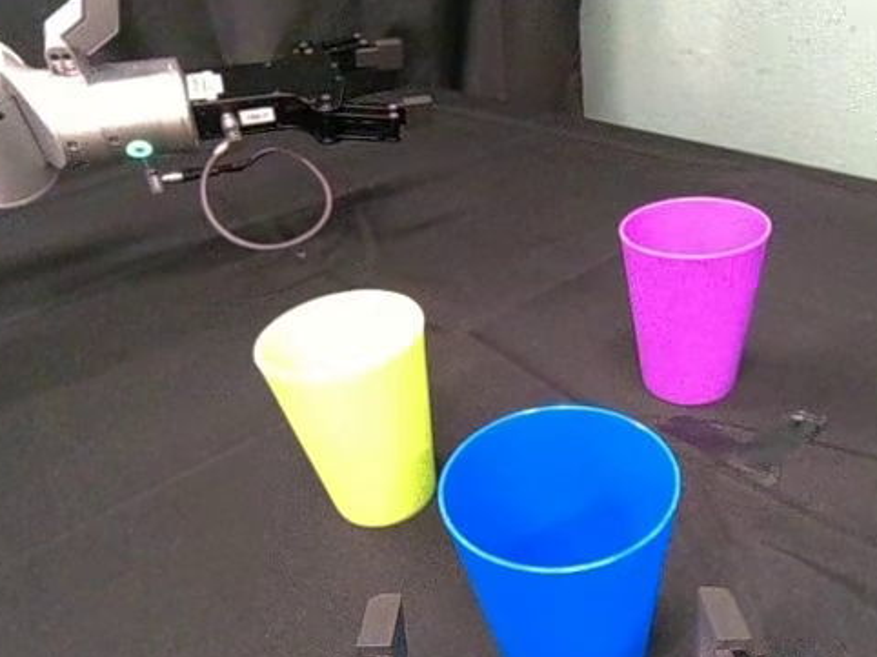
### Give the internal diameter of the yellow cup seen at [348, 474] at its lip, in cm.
5.8 cm

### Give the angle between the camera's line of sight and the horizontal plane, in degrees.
30 deg

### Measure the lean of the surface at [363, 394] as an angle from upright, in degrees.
7 deg

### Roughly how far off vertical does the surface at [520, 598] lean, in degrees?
6 deg

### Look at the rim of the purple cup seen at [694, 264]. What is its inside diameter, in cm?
6.1 cm

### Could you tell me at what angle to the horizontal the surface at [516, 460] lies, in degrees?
82 deg

